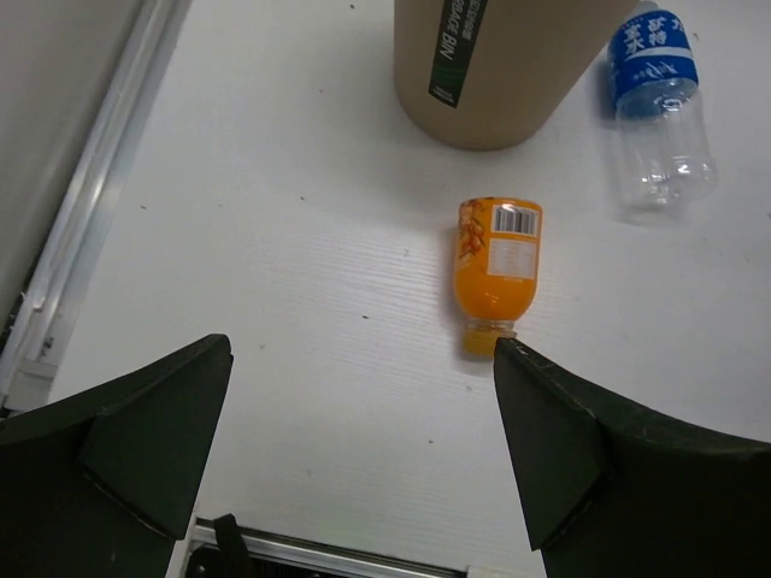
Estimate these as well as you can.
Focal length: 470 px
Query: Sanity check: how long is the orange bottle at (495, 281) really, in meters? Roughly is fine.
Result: 0.12
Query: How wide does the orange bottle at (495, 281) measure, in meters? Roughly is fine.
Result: 0.06
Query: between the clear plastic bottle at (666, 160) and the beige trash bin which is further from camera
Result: clear plastic bottle
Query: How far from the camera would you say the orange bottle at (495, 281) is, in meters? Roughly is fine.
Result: 0.34
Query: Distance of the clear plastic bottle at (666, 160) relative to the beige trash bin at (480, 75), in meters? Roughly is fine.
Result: 0.23
